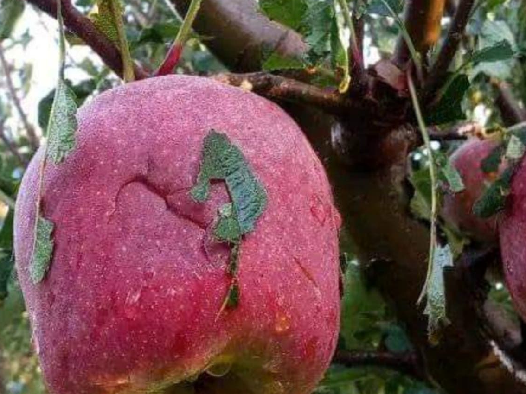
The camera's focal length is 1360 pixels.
Tell me the distance from the camera to the green leaf at 233,177. Use centimeters. Leave out the unit.
30.4
Tell me the distance from the camera to the large red apple at 175,271. Use centimeters. Leave out the unit.
29.6
Tell me the distance from the camera to the thin twig at 296,92. Use centimeters. Leave out the unit.
35.7
Tell me the distance from the camera to the spot at pixel 155,110. Use centimeters. Leave out the unit.
31.7
Tell me the distance from the camera to the spot at pixel 86,163. Use centimeters. Leave out the unit.
31.3
